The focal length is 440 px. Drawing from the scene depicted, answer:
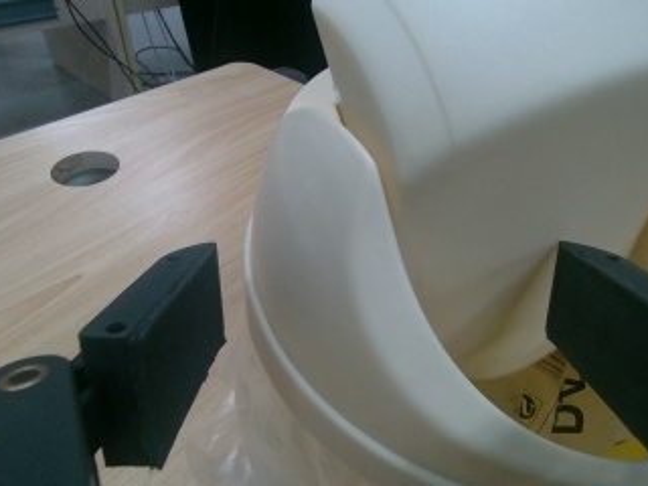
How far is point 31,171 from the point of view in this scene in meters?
0.354

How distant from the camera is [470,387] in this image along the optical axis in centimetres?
7.1

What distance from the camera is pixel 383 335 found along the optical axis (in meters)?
0.075

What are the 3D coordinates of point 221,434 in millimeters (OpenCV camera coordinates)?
(-49, 93, 214)

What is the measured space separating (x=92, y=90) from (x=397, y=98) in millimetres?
1979

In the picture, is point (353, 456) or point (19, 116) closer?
point (353, 456)

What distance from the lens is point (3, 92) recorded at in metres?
1.679

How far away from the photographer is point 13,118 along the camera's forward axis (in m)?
1.545

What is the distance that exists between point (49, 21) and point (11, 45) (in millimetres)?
938

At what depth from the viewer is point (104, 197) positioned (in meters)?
0.337

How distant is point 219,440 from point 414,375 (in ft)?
0.552

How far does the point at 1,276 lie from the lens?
0.276m

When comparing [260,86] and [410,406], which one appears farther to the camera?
[260,86]

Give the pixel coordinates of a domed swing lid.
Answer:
(519, 152)

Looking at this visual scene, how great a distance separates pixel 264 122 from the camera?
17.22 inches

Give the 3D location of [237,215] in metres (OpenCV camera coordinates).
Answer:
(-0.064, -0.020, 0.332)

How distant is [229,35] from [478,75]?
1.427 meters

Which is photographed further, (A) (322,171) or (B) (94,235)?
(B) (94,235)
